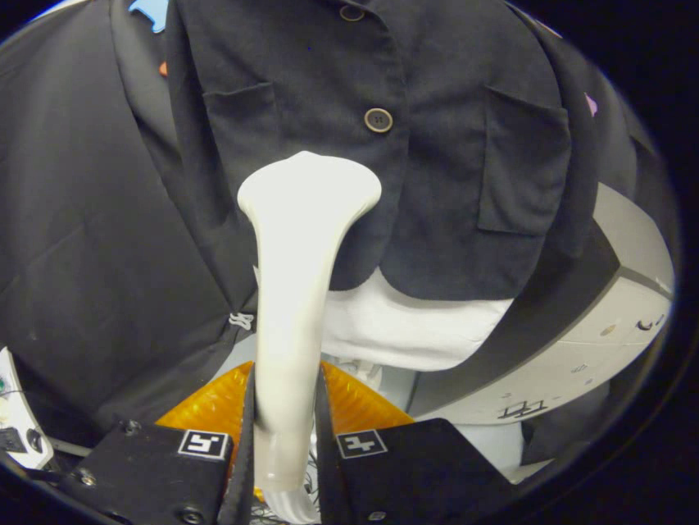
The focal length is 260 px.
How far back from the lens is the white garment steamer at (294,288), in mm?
~125mm.

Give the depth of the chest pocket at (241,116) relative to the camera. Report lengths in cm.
~19.1cm.

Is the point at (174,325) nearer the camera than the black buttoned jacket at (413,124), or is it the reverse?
The black buttoned jacket at (413,124).

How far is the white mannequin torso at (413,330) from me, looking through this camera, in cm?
~30.7cm.

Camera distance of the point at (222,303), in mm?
~1249mm.

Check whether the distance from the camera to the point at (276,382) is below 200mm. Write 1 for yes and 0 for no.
1

